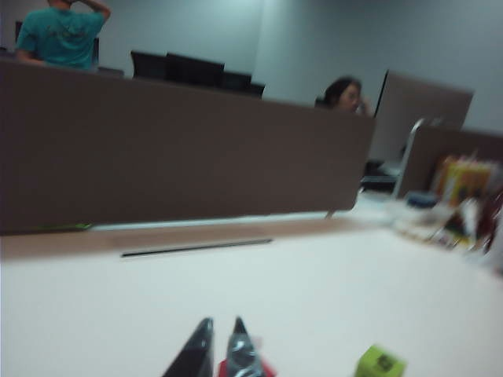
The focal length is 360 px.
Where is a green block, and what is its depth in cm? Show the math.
Pixel: (376, 363)
Edges: (359, 361), (403, 361)
Span in the image = 403 − 359 = 44 px
Physical span ≈ 6.2 cm
Distance from the camera = focal length × physical span ÷ span in the image = 360 × 6.2 ÷ 44 = 50.7 cm
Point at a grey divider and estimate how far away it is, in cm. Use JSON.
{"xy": [100, 149], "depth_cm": 76.5}
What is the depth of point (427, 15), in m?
3.408
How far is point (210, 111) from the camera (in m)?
0.851
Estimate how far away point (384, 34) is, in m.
3.849
